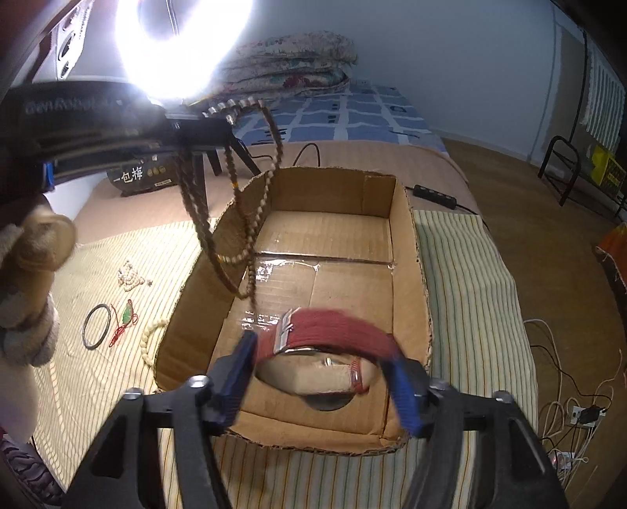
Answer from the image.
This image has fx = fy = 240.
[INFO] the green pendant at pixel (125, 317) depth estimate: 23 cm
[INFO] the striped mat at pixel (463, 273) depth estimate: 23 cm
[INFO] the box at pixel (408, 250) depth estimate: 20 cm
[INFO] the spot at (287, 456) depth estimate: 15 cm
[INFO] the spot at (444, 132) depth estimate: 125 cm
